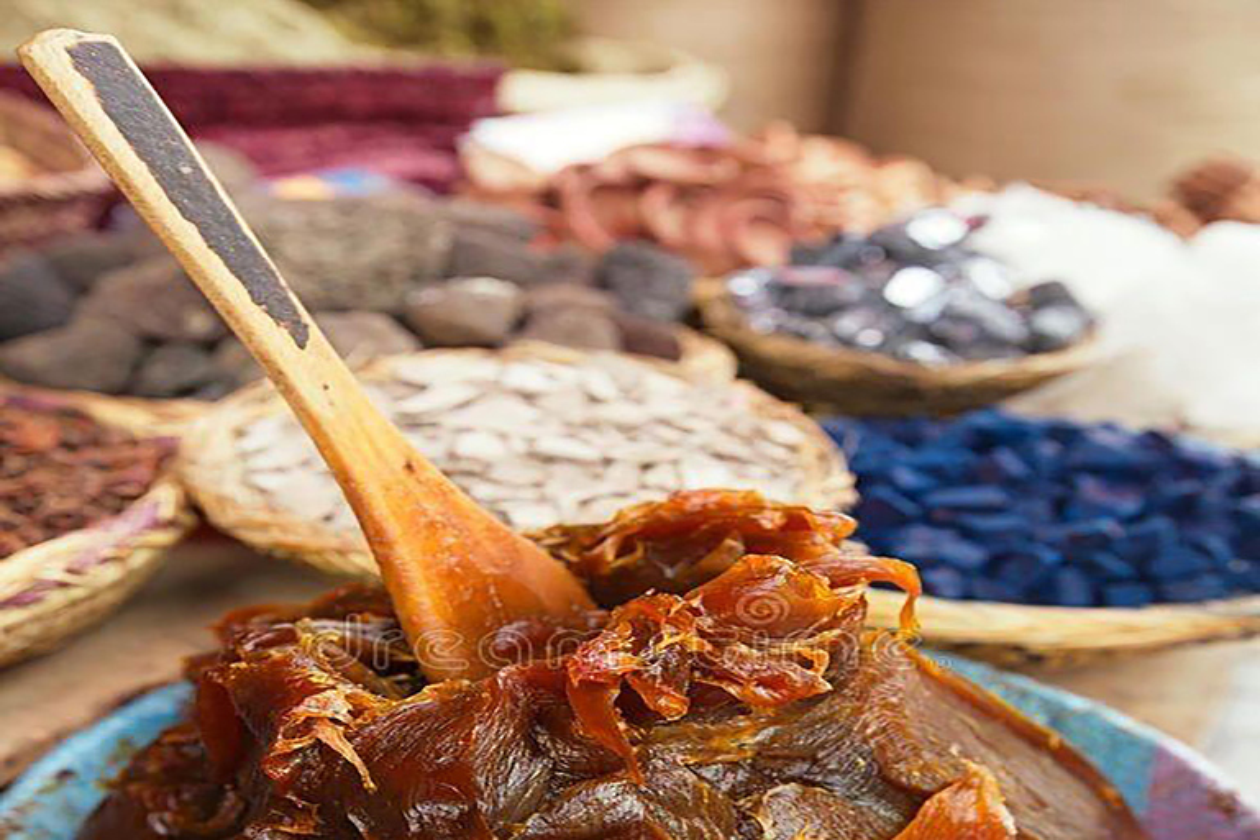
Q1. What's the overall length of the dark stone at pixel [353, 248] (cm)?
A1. Maybe 12.7 centimeters.

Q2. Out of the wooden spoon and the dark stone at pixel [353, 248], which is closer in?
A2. Closer: the wooden spoon

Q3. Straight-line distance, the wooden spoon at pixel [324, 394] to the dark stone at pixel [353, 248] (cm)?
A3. Roughly 43.6 centimeters in a straight line.

